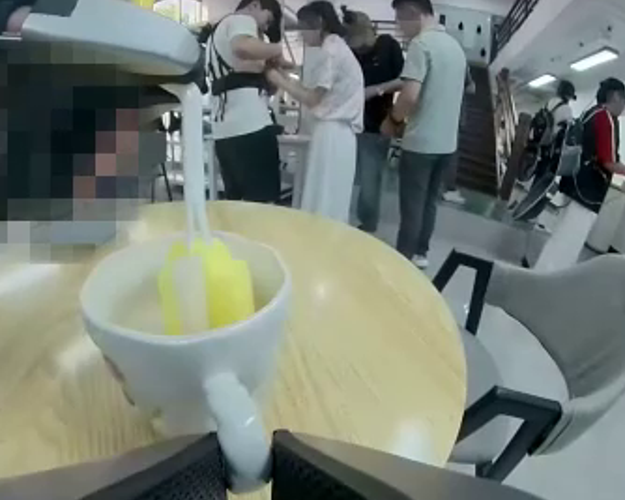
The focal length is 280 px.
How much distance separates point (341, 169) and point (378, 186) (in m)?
0.675

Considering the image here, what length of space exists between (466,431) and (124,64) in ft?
1.706

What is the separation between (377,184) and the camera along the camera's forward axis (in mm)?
2098

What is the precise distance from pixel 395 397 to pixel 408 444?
3.6 centimetres

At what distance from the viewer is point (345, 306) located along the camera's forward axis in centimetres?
27.6

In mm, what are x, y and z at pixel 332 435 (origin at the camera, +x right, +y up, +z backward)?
(15, -110, -149)

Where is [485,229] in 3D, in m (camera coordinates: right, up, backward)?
(1.711, 0.236, -2.702)

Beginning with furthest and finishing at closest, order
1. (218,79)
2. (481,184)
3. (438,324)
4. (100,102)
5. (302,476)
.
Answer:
(481,184)
(218,79)
(438,324)
(100,102)
(302,476)

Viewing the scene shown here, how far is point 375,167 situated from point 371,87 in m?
0.534

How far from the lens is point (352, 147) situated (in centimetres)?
152.3

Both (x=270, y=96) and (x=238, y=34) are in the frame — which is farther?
(x=270, y=96)

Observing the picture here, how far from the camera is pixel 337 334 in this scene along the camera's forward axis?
23.6 cm

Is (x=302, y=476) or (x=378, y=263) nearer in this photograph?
(x=302, y=476)

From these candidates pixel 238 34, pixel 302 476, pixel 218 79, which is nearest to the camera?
pixel 302 476

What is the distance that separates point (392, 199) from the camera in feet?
10.161

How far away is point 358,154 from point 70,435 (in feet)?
6.721

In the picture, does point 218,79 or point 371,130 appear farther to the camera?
point 371,130

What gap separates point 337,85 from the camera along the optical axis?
1312mm

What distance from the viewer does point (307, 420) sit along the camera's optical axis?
156mm

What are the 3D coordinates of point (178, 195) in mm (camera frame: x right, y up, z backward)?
(-1557, 683, -3120)

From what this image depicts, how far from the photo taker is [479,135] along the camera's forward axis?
171.97 inches

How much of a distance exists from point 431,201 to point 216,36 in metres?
1.544

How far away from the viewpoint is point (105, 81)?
95 mm
